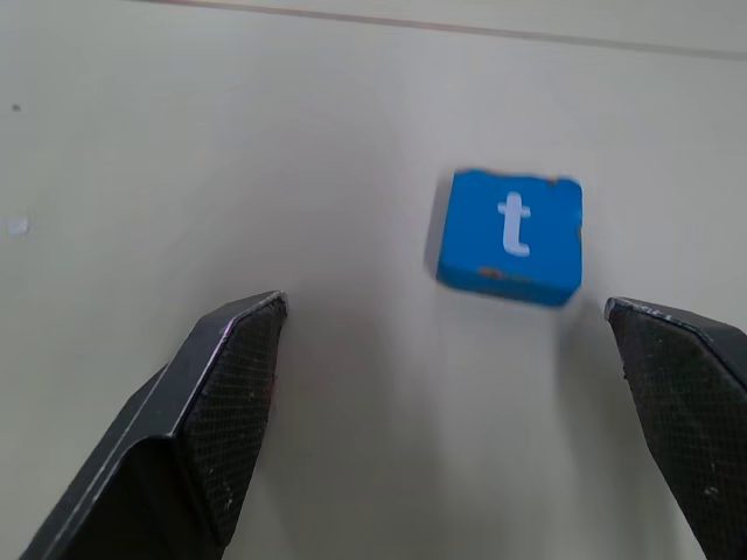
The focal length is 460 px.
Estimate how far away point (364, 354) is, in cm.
10.0
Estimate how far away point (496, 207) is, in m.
0.11
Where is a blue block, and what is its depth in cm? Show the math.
Position in the image: (511, 232)
Opposite edges: (446, 223), (581, 246)
Size in pixels = sqrt((581 - 446)^2 + (246 - 223)^2) = 137 px
Actual size ≈ 3.0 cm
Depth = focal length * actual size / size in pixels = 460 * 3.0 / 137 = 10.1 cm
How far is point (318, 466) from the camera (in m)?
0.09
